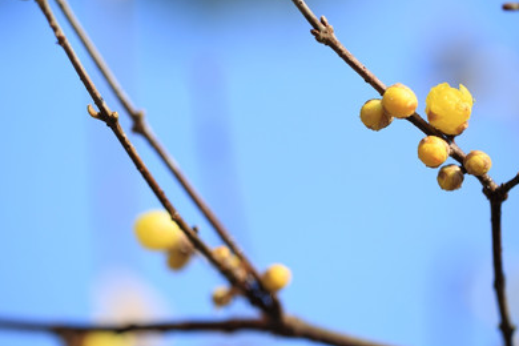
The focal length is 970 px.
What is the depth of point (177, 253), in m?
0.282
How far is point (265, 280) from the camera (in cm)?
25.0
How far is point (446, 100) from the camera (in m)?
0.215
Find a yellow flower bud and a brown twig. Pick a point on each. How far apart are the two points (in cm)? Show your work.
Yellow flower bud: at (449, 108), depth ≈ 21.4 cm
Brown twig: at (136, 113), depth ≈ 23.9 cm
Offset in the image plane ≈ 7.2 cm
Depth offset = 23.9 - 21.4 = 2.5 cm
Distance = √(offset in the image plane² + depth offset²) = √(7.2² + 2.5²) = 7.6 cm
